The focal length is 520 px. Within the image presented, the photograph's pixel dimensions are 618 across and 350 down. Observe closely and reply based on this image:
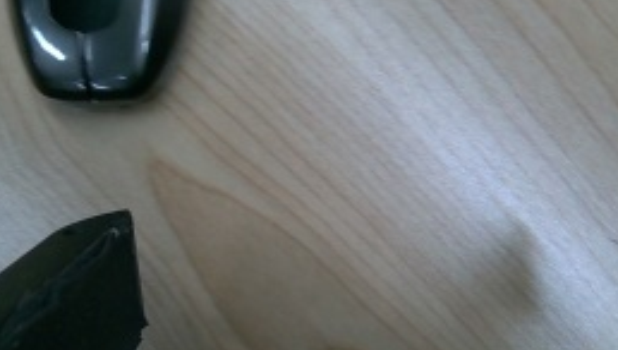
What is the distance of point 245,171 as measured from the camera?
0.399 feet

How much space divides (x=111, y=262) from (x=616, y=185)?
11.1 cm

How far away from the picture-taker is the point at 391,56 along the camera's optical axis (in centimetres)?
12.4

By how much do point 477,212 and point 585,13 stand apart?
2.19 inches

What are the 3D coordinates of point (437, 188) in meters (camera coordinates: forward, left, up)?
(0.121, -0.030, -0.003)

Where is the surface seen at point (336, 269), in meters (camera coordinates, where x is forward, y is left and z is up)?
(0.119, -0.006, -0.022)

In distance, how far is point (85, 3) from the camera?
109 mm

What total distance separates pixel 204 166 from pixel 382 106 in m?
0.044

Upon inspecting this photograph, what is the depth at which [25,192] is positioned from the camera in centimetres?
12.2

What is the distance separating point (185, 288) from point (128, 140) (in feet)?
0.121

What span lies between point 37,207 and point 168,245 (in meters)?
0.032

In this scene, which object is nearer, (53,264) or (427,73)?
(53,264)

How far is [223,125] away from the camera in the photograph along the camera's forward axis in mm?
123

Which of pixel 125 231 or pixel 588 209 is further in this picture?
pixel 588 209

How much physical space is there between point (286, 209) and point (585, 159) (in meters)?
0.072

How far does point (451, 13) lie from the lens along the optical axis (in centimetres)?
12.5

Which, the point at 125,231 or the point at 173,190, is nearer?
the point at 125,231

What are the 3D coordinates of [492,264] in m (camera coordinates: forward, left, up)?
(0.119, -0.043, -0.021)

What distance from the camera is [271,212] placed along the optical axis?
12.1 cm

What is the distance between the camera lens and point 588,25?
0.124m

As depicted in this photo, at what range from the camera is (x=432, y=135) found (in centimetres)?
12.2
